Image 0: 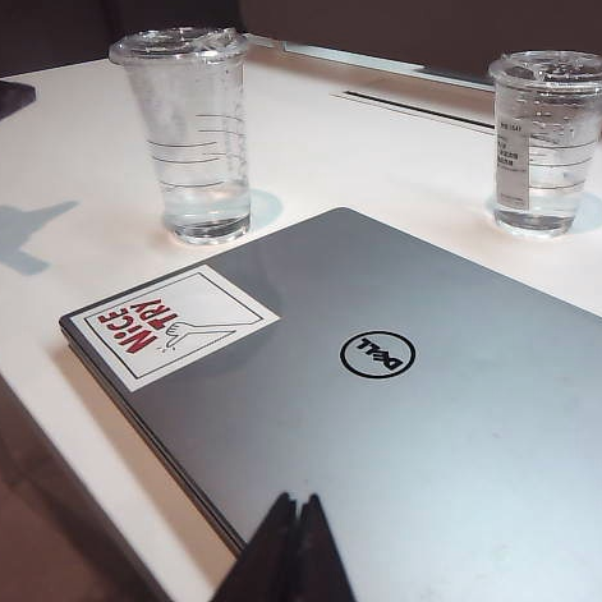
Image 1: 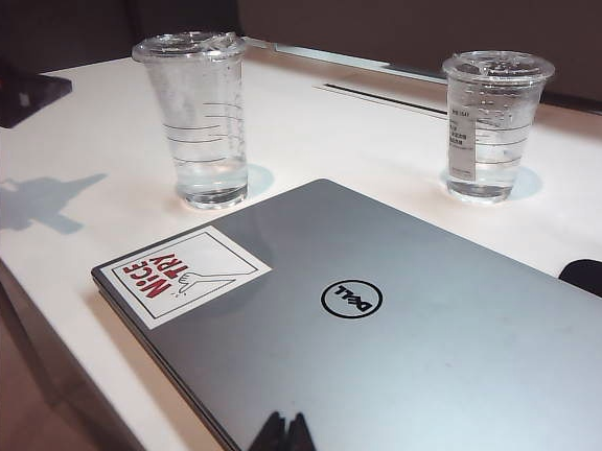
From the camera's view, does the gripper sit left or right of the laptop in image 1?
left
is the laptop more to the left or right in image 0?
right
